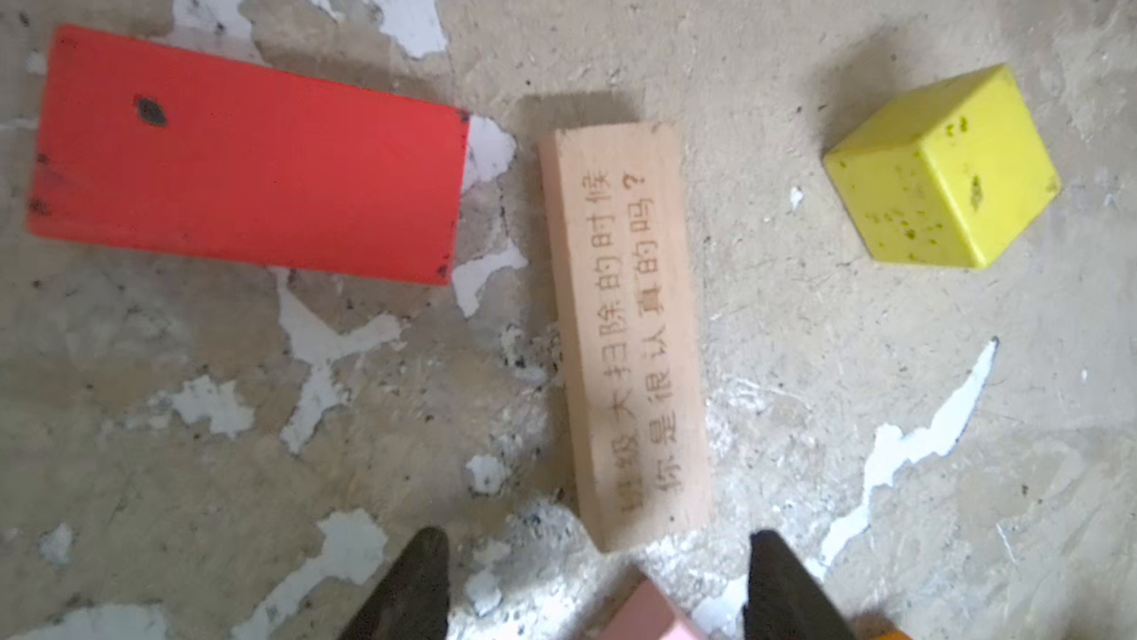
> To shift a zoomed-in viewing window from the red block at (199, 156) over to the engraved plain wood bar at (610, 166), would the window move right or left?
right
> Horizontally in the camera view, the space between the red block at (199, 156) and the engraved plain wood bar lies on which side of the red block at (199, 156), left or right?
right
